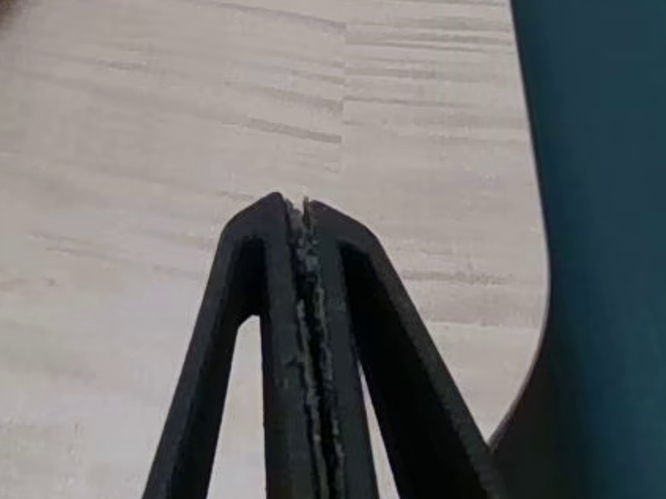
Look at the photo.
camera-to-spot at pixel (125, 183) distance	0.325 m.
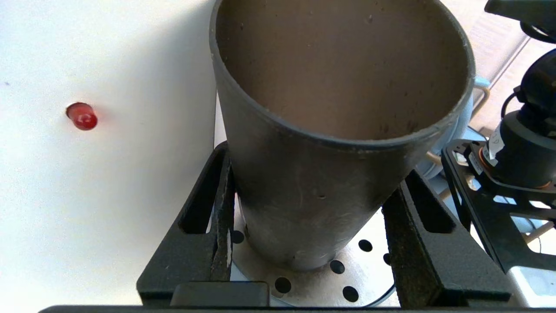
camera-to-spot at pixel (138, 146) distance	0.094 m.
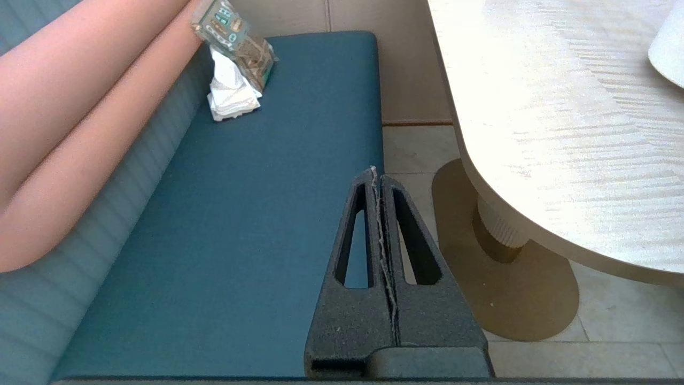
camera-to-spot at pixel (604, 328) distance	0.983 m.
